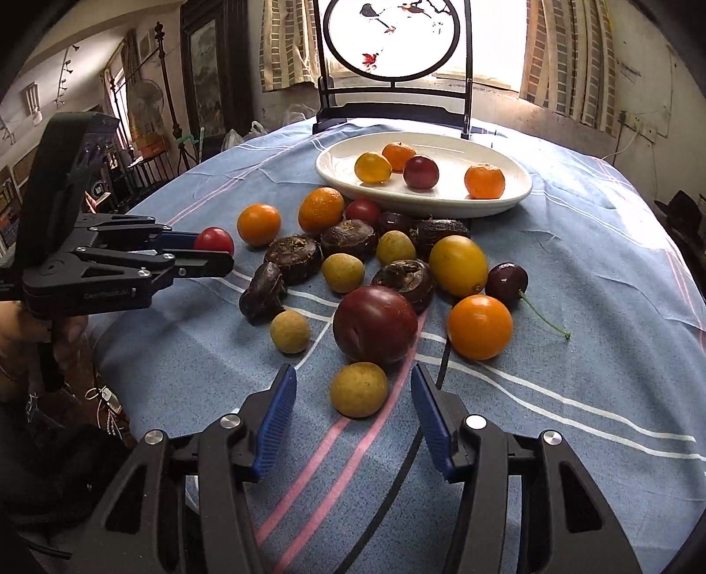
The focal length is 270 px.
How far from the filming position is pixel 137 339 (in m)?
0.144

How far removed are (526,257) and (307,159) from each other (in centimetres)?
34.9

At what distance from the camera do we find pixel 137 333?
147 mm

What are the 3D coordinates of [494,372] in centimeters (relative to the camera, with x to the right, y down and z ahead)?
(7.7, 3.9, 13.2)

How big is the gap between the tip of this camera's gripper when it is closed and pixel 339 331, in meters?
0.023

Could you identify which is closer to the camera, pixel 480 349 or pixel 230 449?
pixel 230 449

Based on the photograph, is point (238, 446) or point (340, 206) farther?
point (340, 206)

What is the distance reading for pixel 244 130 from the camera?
1.374 m

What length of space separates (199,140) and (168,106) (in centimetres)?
60.1

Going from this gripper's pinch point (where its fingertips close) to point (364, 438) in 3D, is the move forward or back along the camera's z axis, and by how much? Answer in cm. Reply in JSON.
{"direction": "back", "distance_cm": 2.3}

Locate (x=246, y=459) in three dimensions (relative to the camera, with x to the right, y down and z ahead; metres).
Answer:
(-0.029, 0.043, 0.060)

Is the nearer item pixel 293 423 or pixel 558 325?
pixel 293 423

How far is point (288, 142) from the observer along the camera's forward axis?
1.630 ft

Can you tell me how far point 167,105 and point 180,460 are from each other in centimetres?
254.3

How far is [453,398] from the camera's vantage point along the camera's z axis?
8.7cm

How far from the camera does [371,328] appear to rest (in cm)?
12.0

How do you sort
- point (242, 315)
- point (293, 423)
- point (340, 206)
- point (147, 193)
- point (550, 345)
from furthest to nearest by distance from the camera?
point (147, 193)
point (340, 206)
point (242, 315)
point (550, 345)
point (293, 423)

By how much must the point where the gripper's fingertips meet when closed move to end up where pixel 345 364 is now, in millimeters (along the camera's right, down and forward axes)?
(-6, -3, 13)

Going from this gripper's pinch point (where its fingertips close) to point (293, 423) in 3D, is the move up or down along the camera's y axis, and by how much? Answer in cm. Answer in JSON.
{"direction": "down", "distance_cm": 1.8}

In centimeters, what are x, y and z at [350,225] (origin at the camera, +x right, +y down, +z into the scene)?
(-0.3, -5.7, 20.2)

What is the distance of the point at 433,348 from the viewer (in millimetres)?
142

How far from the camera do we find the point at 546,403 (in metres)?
0.113

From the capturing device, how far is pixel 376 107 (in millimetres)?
520

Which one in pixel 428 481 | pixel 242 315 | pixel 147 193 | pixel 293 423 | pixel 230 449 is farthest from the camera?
pixel 147 193

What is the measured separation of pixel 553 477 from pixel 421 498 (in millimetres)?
53

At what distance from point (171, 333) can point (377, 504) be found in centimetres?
15.5

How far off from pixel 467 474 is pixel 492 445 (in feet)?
0.035
